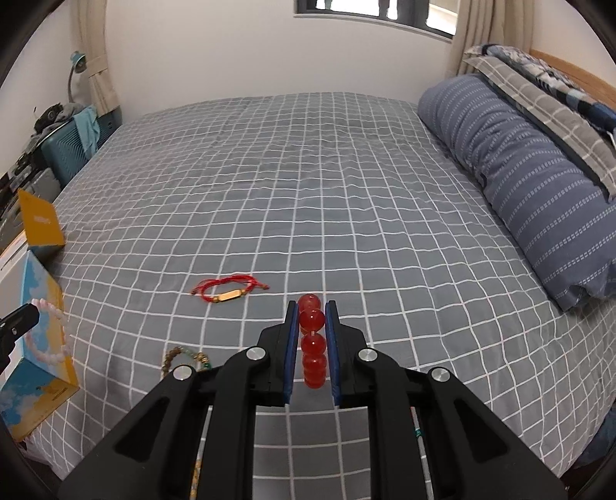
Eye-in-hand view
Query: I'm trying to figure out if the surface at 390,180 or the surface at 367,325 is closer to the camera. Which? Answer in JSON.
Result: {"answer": "surface at 367,325"}
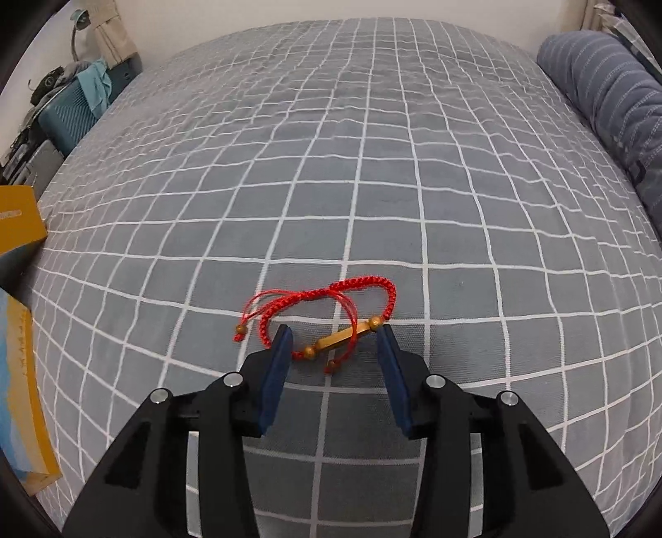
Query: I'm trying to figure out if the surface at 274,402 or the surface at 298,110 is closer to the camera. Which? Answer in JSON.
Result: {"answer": "surface at 274,402"}
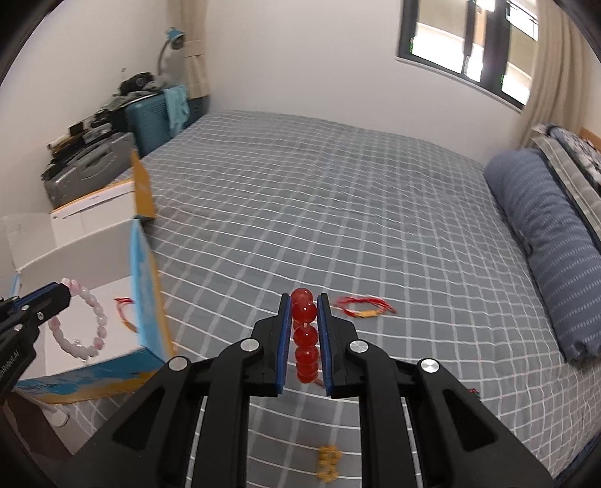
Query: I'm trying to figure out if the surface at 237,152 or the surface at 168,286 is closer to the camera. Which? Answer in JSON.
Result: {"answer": "surface at 168,286"}
